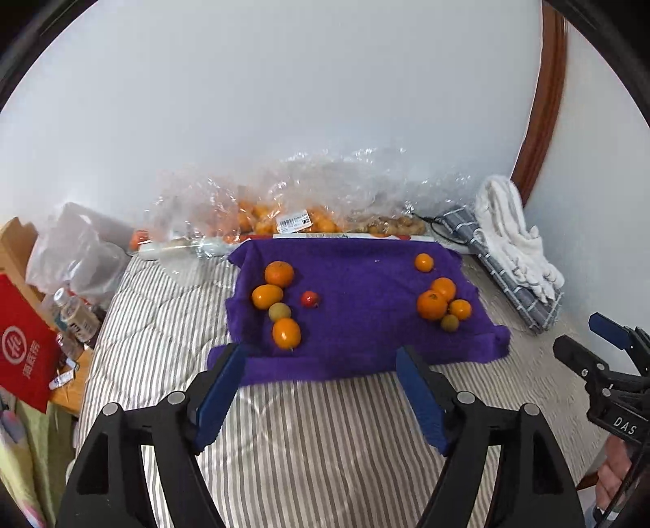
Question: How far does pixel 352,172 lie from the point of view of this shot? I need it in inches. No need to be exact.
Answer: 17 inches

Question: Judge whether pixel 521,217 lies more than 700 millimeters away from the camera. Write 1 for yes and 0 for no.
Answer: 0

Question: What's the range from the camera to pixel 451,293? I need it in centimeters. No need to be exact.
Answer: 33 centimeters

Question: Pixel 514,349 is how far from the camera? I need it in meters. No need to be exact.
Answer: 0.29 meters

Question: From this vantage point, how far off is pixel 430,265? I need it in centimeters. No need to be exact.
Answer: 38 centimeters

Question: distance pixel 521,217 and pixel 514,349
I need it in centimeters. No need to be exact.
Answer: 25 centimeters

